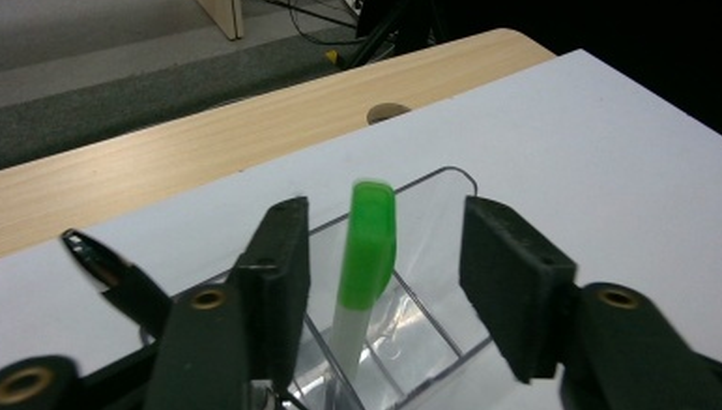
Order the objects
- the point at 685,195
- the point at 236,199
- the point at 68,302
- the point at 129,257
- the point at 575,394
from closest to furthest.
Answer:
the point at 575,394
the point at 68,302
the point at 129,257
the point at 236,199
the point at 685,195

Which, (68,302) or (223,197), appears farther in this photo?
(223,197)

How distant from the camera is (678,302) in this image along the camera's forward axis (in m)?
0.263

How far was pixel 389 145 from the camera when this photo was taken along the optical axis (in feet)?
1.066

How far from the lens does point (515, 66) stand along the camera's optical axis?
1.520ft

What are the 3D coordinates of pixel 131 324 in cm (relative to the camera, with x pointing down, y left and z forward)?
(6.4, 12.2, 21.3)

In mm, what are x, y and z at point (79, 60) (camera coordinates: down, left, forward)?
(-518, 1012, 1423)

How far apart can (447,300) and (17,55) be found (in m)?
1.818

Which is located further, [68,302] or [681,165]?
[681,165]

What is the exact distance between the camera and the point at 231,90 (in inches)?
55.94

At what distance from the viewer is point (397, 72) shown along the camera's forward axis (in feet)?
1.408

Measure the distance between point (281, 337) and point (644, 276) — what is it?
0.934ft

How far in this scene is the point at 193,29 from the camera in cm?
163.5

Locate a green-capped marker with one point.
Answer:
(365, 249)

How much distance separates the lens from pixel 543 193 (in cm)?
31.0

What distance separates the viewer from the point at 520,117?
36.9cm

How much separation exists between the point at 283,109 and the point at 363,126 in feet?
0.248

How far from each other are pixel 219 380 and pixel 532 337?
0.055 meters
